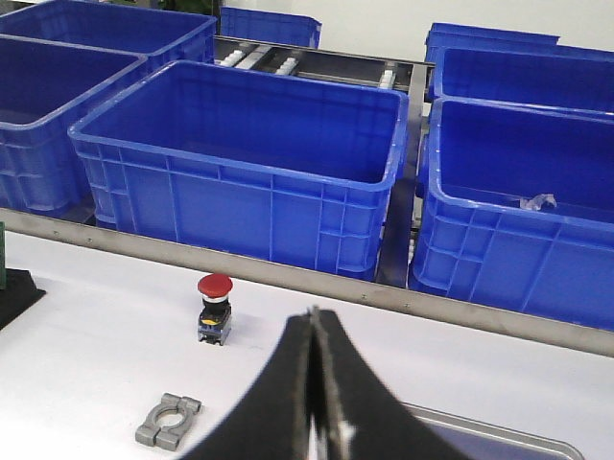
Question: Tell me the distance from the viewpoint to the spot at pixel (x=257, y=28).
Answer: 82.0 inches.

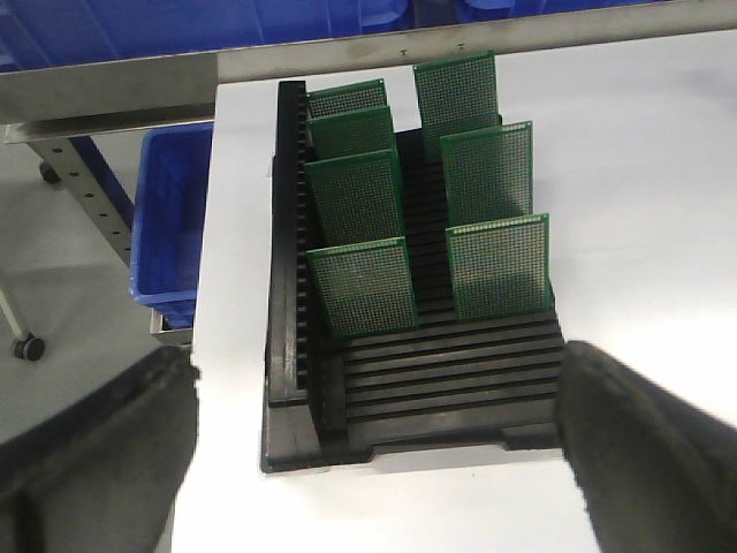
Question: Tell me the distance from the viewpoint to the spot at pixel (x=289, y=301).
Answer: 12.4 inches.

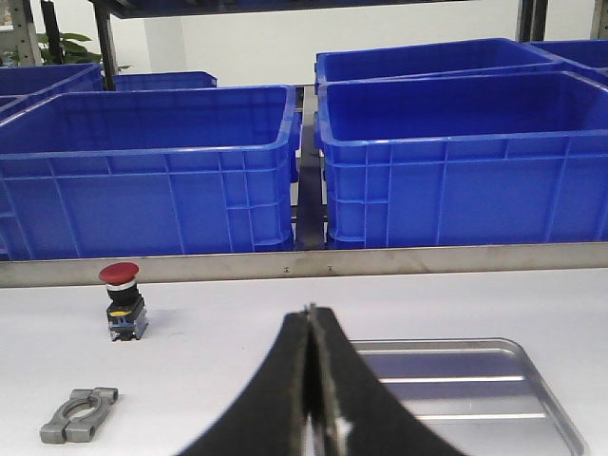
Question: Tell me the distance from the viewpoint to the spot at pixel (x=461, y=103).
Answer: 31.7 inches.

